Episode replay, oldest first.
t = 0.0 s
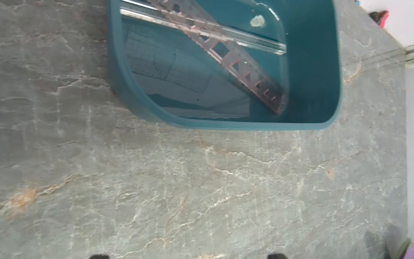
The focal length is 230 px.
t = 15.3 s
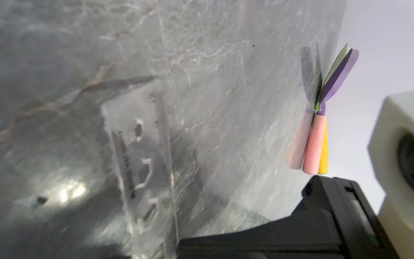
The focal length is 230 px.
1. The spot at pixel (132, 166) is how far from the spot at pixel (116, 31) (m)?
0.045 m
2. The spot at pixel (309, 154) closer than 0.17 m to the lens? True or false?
False
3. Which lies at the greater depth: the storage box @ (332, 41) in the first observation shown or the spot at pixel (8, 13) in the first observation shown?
The storage box @ (332, 41) in the first observation shown
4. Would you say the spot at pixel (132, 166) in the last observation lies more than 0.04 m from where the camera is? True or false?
True
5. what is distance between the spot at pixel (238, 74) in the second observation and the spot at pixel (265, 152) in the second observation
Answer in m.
0.105 m
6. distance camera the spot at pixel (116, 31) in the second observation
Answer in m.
0.068 m
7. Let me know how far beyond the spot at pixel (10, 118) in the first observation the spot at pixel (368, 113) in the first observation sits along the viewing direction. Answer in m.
0.317 m
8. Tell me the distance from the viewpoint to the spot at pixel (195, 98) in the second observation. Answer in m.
0.111 m
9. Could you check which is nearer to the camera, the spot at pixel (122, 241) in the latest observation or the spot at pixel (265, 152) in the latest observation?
The spot at pixel (122, 241) in the latest observation
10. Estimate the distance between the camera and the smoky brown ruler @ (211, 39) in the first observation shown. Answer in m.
0.250 m
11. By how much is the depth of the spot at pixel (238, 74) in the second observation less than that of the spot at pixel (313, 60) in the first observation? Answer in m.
0.146 m
